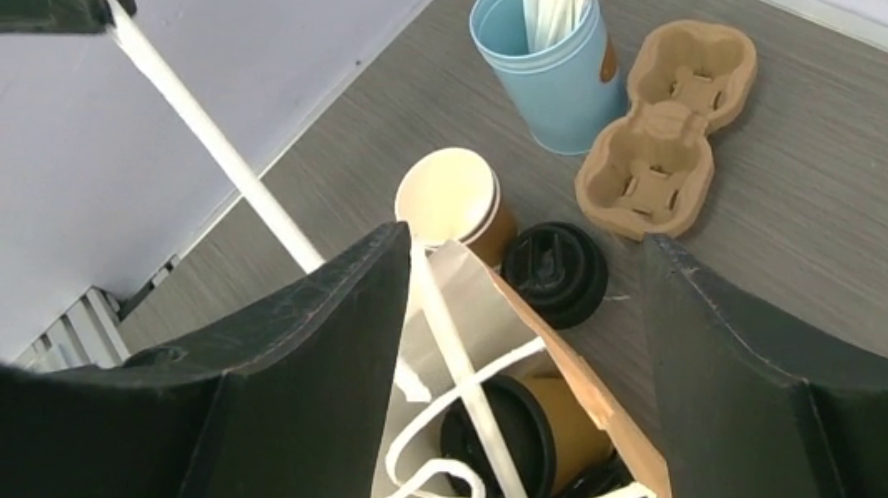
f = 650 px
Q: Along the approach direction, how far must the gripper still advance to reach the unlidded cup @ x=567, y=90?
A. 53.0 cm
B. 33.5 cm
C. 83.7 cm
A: B. 33.5 cm
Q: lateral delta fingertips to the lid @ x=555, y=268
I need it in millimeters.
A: 20 mm right
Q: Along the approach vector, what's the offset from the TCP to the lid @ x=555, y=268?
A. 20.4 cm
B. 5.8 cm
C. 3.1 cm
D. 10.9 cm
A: A. 20.4 cm
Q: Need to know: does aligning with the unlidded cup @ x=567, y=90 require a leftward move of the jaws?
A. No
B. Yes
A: A. No
